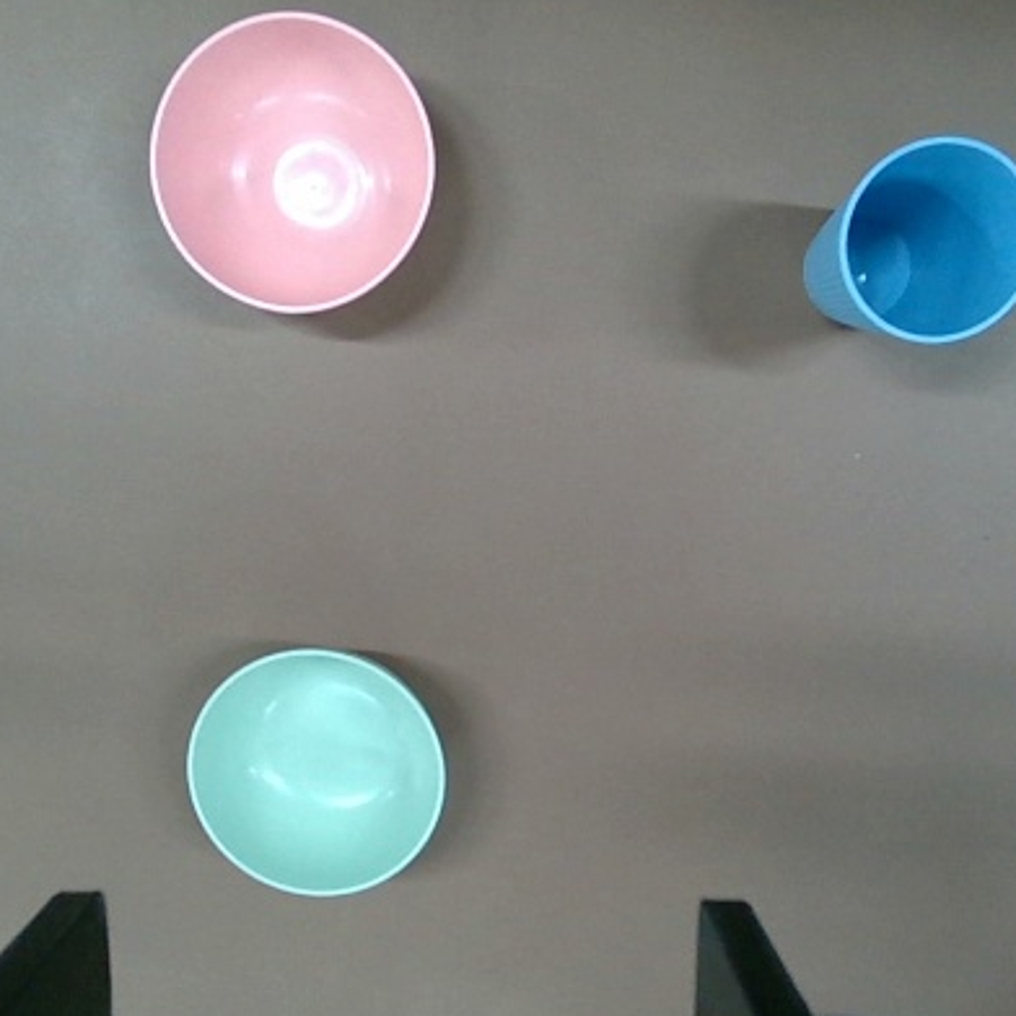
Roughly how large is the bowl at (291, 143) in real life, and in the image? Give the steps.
Physical size ≈ 13.7 cm
Opposite edges: (292, 14), (292, 312)
Size in pixels = 312 − 14 = 298 px
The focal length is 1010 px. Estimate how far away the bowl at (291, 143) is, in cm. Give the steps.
Distance = focal length × physical size / size in pixels = 1010 × 13.7 / 298 = 46.4 cm
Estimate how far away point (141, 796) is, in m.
0.588
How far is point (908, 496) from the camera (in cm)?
53.7
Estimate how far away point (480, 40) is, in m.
0.509
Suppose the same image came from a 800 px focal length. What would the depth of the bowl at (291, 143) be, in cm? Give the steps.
Distance = focal length × physical size / size in pixels = 800 × 13.7 / 298 = 36.8 cm
